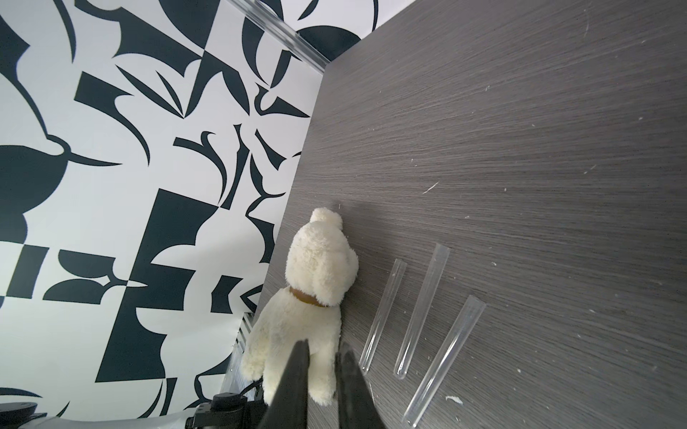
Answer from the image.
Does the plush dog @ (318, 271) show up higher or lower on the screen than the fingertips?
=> higher
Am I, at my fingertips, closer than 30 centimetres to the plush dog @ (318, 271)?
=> yes
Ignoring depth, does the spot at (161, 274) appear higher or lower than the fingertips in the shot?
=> higher
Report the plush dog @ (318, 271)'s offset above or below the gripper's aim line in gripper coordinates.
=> down by 10.9 centimetres
